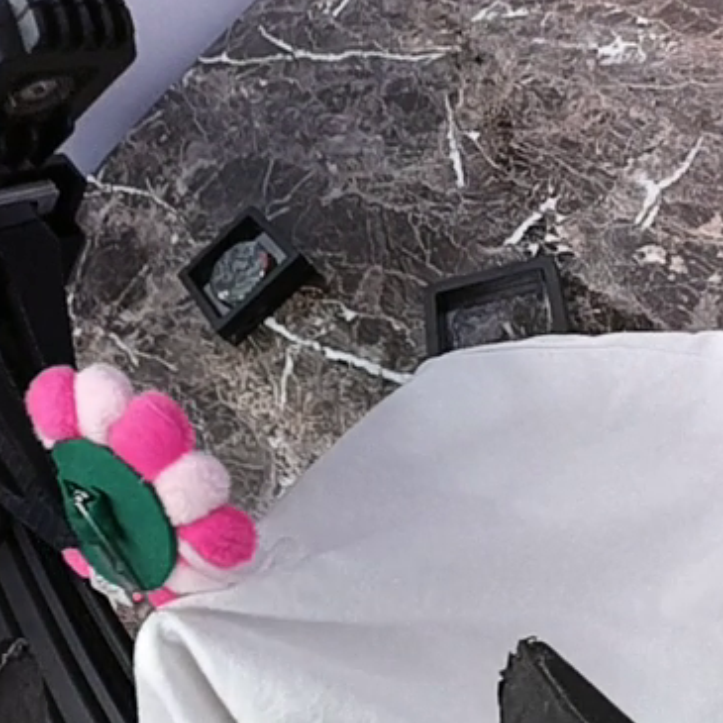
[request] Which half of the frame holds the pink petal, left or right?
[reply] left
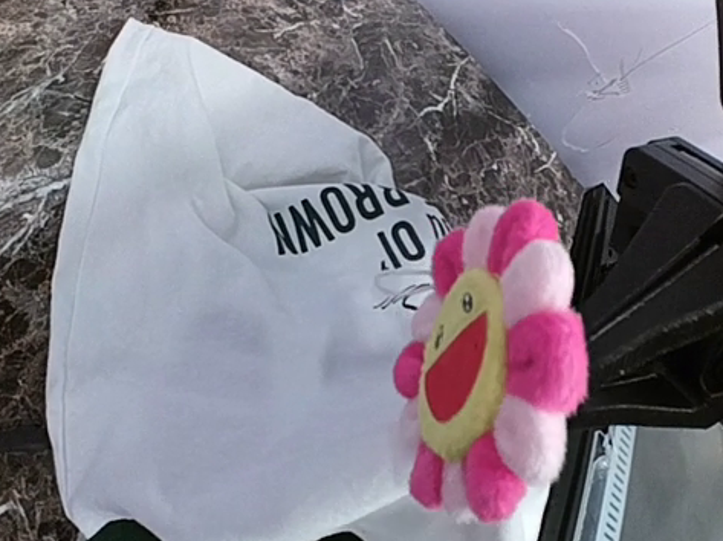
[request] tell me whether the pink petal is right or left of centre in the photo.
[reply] right
